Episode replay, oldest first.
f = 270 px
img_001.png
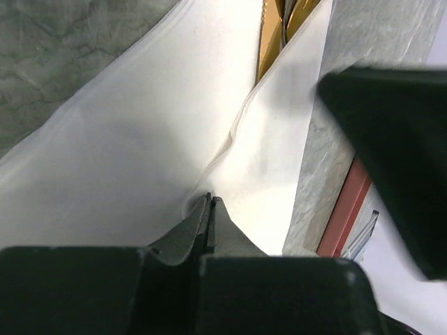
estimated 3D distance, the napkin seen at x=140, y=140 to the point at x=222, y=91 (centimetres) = 4.7
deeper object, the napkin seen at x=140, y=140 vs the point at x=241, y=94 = point at x=241, y=94
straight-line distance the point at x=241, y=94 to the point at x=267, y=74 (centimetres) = 2.0
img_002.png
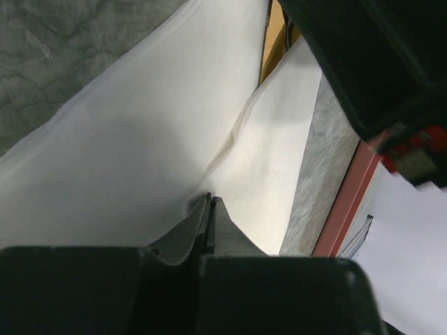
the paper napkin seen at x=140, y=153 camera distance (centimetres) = 11.1
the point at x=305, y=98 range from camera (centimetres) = 18.4
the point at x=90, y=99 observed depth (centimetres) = 9.0
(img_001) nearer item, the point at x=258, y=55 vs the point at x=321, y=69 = point at x=258, y=55
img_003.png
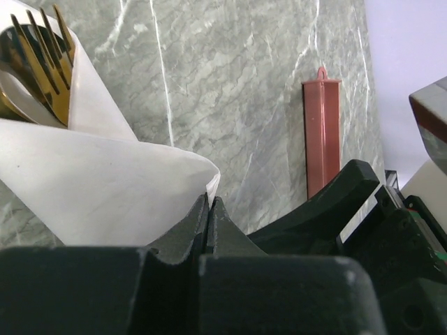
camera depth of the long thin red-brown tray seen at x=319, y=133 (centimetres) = 29.8
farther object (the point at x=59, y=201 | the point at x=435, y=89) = point at x=59, y=201
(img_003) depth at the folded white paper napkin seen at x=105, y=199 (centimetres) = 16.1
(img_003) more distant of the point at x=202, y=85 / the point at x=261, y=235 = point at x=202, y=85
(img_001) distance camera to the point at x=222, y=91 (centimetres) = 13.1
